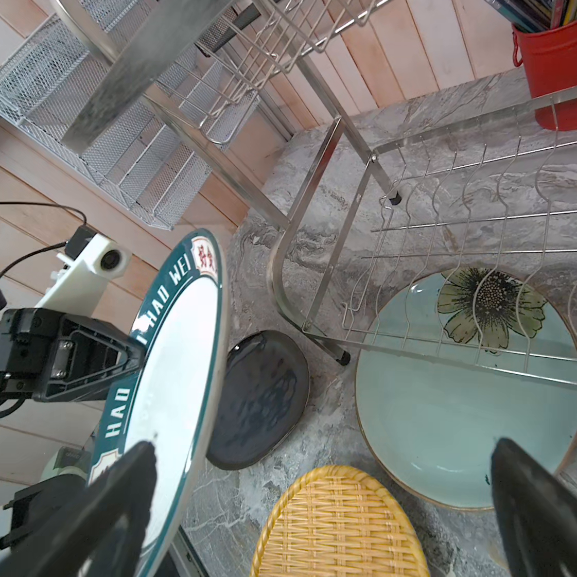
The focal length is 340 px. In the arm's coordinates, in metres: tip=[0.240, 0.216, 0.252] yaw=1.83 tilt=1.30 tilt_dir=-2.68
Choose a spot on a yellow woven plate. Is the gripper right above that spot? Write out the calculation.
Yellow woven plate: at (337, 528)
Going straight down, the gripper lands at: (527, 550)
Gap right in the picture ≈ -0.147 m
Gap up in the picture ≈ 0.022 m
Picture right, in the arm's axes = (cos(yaw), sin(yaw)) = (cos(1.83), sin(1.83)) = (-0.256, 0.967)
Picture up, in the arm's axes = (-sin(yaw), cos(yaw)) = (-0.967, -0.256)
Move = gap right × picture right + gap up × picture up = -0.147 × (-0.256, 0.967) + 0.022 × (-0.967, -0.256) = (0.016, -0.148) m
New position = tip + move = (0.240, 0.216) + (0.016, -0.148) = (0.256, 0.068) m
Distance to move = √(0.016² + (-0.148)²) = 0.149 m
Lined up (within 0.02 m)? 0.149 ≥ 0.02, so no
